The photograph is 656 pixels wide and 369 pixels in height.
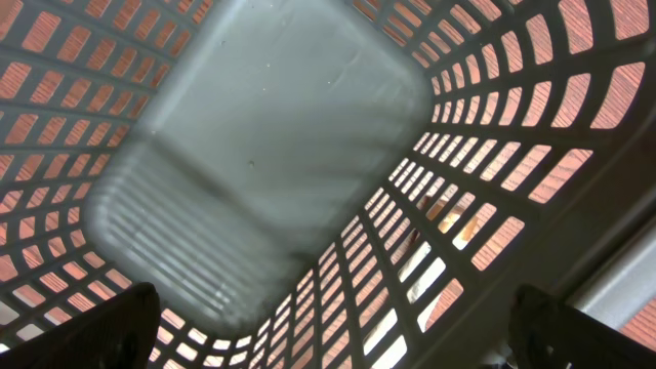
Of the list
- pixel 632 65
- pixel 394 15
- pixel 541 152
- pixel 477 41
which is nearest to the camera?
pixel 632 65

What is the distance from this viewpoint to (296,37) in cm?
33.0

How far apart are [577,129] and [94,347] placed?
18.3cm

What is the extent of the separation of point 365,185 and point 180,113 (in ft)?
0.67

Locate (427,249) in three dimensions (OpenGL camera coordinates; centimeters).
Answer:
(5.5, -3.6, -18.6)

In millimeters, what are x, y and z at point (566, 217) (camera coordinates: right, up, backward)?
(84, -11, -117)

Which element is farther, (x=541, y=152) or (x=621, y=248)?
(x=541, y=152)

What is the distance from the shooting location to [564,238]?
0.11m

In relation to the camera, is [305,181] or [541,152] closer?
[541,152]

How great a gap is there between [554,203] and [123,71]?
0.32m

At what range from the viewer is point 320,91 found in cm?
33.7

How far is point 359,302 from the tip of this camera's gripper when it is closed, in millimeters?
130

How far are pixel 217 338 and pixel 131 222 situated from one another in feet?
0.52

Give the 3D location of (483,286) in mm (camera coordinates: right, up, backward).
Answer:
(61, -40, -131)

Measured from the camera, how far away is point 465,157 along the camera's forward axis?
22.2 cm

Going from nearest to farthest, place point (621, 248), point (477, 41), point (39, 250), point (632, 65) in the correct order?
1. point (621, 248)
2. point (632, 65)
3. point (477, 41)
4. point (39, 250)

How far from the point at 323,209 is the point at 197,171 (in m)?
0.14

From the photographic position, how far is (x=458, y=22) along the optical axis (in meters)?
0.22

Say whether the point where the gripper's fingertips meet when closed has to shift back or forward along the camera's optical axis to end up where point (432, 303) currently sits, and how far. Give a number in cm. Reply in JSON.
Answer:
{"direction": "forward", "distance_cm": 5.8}

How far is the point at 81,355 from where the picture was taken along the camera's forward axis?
6.6 cm

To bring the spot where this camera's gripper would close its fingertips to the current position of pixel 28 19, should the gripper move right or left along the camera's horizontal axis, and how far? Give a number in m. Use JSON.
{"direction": "left", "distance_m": 0.180}

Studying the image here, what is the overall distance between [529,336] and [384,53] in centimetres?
30.2

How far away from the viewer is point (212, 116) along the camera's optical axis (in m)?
0.34

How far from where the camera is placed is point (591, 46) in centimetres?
14.2

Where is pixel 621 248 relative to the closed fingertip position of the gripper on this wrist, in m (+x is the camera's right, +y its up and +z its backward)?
(0.087, 0.015, -0.002)

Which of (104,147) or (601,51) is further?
(104,147)

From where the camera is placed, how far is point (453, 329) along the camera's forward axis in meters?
0.13
